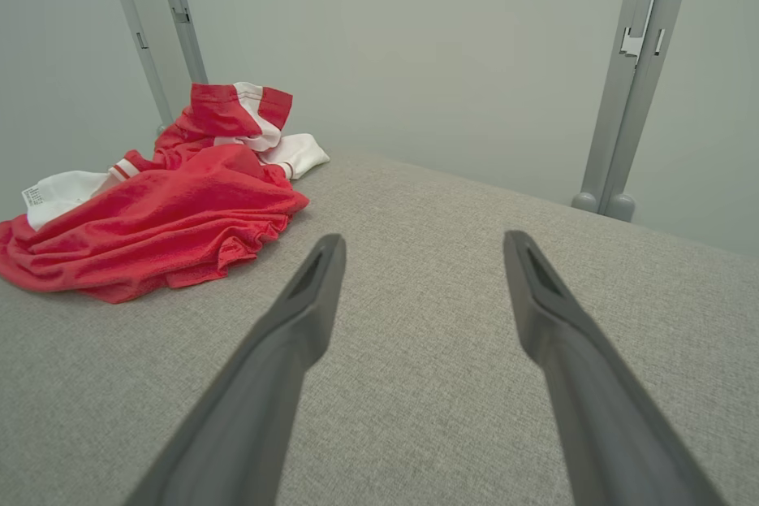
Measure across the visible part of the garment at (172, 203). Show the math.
Actual span ≈ 27.0 cm
Edge pixels: (33, 291), (283, 134)
Span in the image = √((283 - 33)² + (291 - 134)²) = 295 px
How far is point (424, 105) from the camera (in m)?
0.739
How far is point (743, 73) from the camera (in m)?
0.501
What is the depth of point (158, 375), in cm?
23.9
